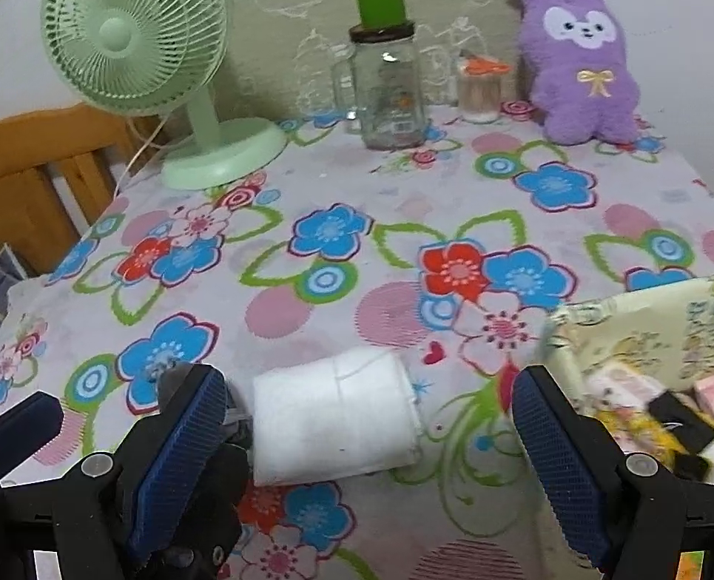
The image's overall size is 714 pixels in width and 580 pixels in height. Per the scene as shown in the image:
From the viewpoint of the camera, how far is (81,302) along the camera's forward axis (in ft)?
1.272

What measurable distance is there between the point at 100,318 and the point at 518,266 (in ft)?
1.171

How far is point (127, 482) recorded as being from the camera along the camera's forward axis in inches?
2.85

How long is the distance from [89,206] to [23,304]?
24.8cm

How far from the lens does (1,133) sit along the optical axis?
0.639 metres

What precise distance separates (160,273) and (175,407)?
33.8 cm

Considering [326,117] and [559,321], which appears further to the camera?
[326,117]

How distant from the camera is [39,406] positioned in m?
0.137

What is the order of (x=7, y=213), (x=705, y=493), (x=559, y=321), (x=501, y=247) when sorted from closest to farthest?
(x=705, y=493) < (x=559, y=321) < (x=501, y=247) < (x=7, y=213)

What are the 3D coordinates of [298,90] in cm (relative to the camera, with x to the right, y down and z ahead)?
(-8.5, -28.3, 60.5)

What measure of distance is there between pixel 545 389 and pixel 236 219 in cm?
39.4

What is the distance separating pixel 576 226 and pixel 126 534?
379mm

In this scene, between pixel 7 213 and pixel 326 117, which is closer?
pixel 326 117

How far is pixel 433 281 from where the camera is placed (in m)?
0.335

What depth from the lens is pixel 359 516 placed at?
0.710ft

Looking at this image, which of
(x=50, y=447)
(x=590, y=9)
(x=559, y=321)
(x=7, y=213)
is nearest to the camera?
(x=559, y=321)

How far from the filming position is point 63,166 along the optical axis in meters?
0.686

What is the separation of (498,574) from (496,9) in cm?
60.2

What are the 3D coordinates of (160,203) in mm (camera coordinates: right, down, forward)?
(-236, -100, 504)

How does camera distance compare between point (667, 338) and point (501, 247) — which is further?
point (501, 247)

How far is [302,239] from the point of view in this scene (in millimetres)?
403

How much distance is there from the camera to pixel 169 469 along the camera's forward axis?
8.1 cm

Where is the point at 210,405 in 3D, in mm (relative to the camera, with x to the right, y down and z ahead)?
(-36, 29, 107)
